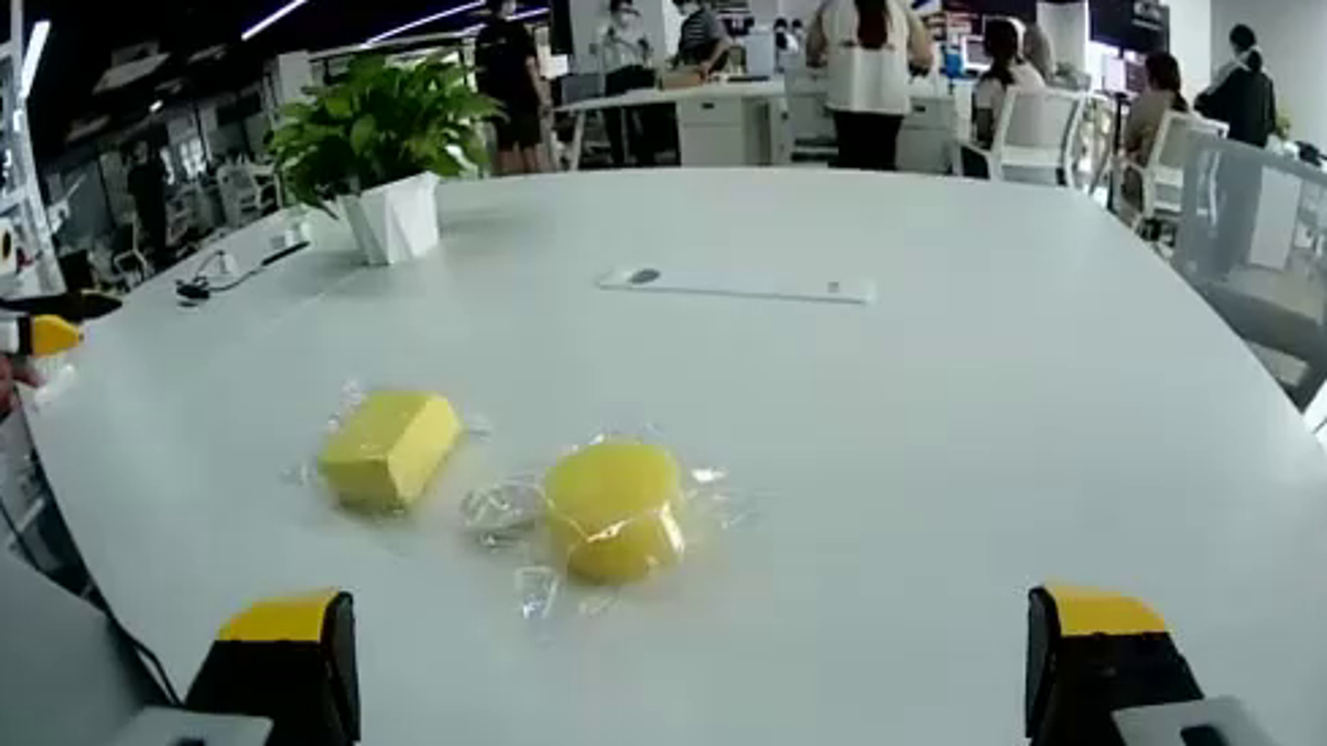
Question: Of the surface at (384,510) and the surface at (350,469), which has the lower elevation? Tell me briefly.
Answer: Of the surface at (384,510) and the surface at (350,469), the surface at (384,510) is lower.

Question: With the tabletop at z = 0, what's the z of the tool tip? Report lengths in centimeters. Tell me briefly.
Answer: To bring its tips level with the tabletop, the hand must descend 12.8 cm.

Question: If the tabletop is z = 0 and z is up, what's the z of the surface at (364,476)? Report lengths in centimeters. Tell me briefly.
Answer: The surface at (364,476) is 2.8 cm above the tabletop.

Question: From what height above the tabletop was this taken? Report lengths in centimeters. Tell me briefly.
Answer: The lens's height over the tabletop is 24.0 cm.

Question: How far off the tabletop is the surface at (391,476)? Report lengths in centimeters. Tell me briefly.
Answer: Relative to the tabletop, the height of the surface at (391,476) is 2.9 cm.

